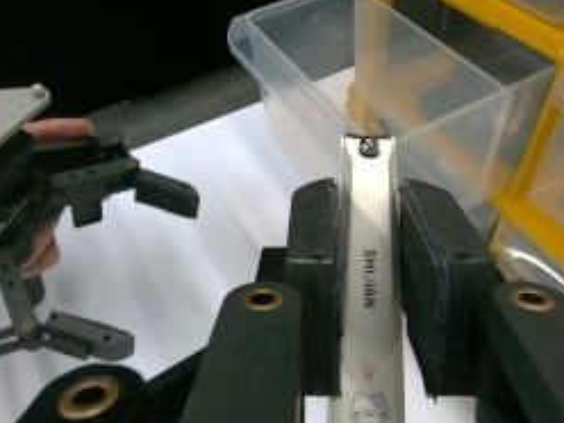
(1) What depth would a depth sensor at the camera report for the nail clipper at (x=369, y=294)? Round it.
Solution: ~3 inches
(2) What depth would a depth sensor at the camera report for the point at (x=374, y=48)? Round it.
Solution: ~11 inches
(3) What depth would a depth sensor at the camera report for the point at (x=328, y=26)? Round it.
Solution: ~11 inches
